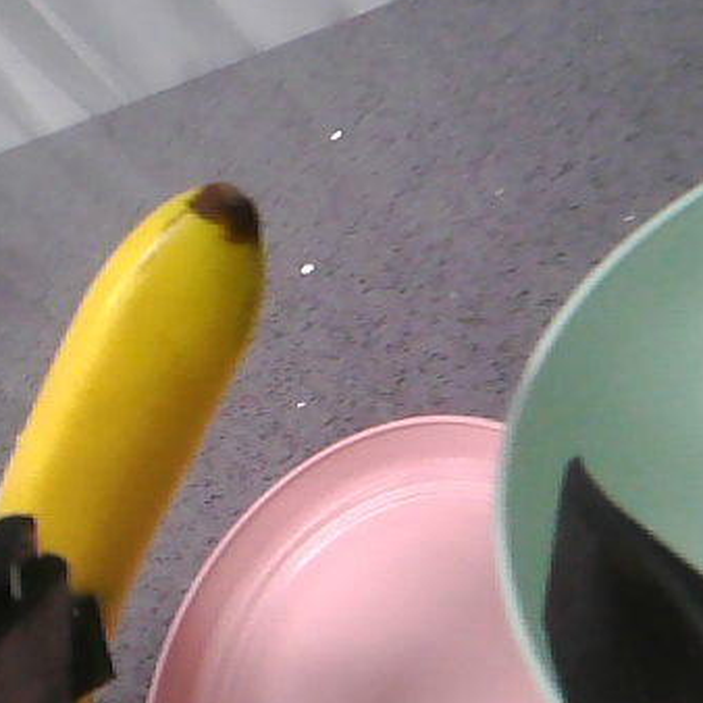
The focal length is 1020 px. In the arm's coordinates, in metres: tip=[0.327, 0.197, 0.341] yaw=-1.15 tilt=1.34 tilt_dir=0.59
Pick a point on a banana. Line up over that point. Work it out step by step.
Banana: at (142, 385)
Going straight down, the gripper lands: below the image
Gap right in the image: about -0.062 m
Gap up in the image: about 0.099 m
Image right, in the arm's axes = (cos(yaw), sin(yaw)) = (cos(-1.15), sin(-1.15)) = (0.408, -0.913)
Image up, in the arm's axes = (-sin(yaw), cos(yaw)) = (0.913, 0.408)
Move = gap right * image right + gap up * image up = -0.062 * (0.408, -0.913) + 0.099 * (0.913, 0.408) = (0.065, 0.097) m
New position = tip + move = (0.327, 0.197) + (0.065, 0.097) = (0.392, 0.294) m
Length of the move = sqrt(0.065^2 + 0.097^2) = 0.117 m
Already lined up (within 0.02 m)? 0.117 >= 0.02, so no
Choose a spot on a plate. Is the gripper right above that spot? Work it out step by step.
Plate: at (392, 656)
Going straight down, the gripper lands: below the image
Gap right in the image: about -0.108 m
Gap up in the image: about 0.146 m
Image right, in the arm's axes = (cos(yaw), sin(yaw)) = (cos(-1.15), sin(-1.15)) = (0.408, -0.913)
Image up, in the arm's axes = (-sin(yaw), cos(yaw)) = (0.913, 0.408)
Move = gap right * image right + gap up * image up = -0.108 * (0.408, -0.913) + 0.146 * (0.913, 0.408) = (0.089, 0.158) m
New position = tip + move = (0.327, 0.197) + (0.089, 0.158) = (0.416, 0.355) m
Length of the move = sqrt(0.089^2 + 0.158^2) = 0.181 m
Lined up (within 0.02 m)? 0.181 >= 0.02, so no
